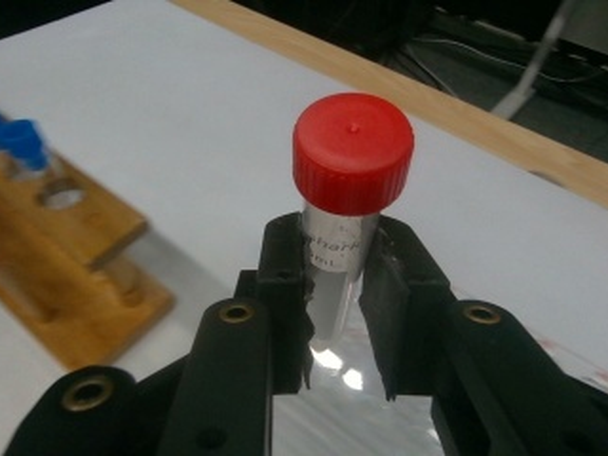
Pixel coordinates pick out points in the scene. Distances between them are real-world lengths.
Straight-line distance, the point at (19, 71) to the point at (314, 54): 33 centimetres.
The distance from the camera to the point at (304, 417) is 22 centimetres.
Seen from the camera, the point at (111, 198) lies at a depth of 20 centimetres.
